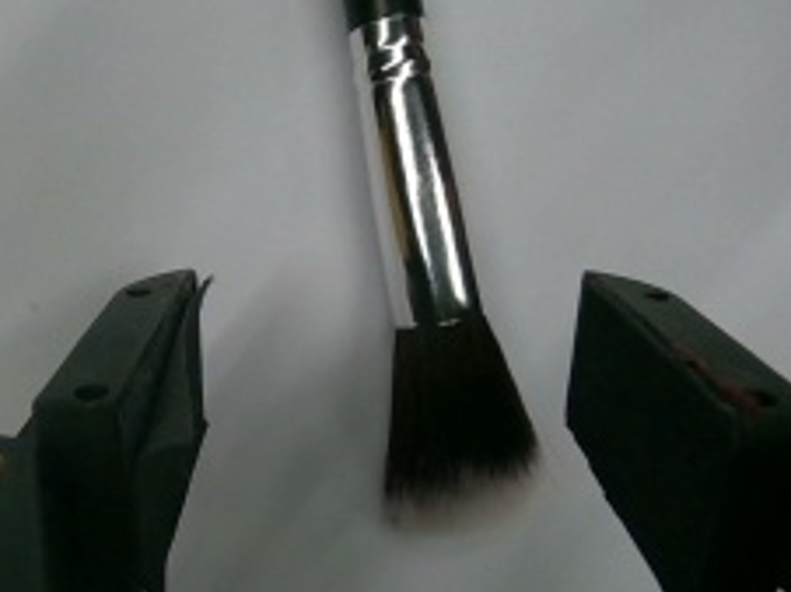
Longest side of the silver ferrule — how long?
0.045 meters.
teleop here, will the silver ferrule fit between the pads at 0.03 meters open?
Yep.
